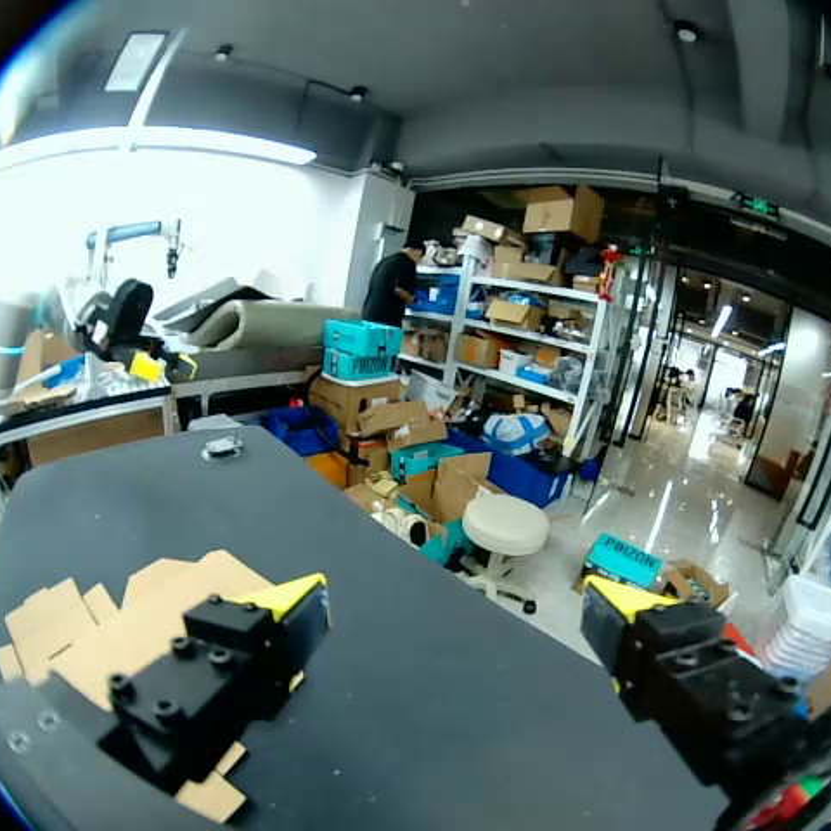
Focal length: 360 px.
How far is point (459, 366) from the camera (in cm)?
292.2
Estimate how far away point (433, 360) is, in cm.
310.3
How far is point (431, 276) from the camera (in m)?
3.05
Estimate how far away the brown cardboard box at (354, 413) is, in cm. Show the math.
True size ≈ 26.1 cm
Edge pixels: (354, 432), (355, 387)
Apparent size = sqrt((355 - 354)^2 + (432 - 387)^2) = 45 px
Depth = focal length * true size / apparent size = 360 * 26.1 / 45 = 208.8 cm
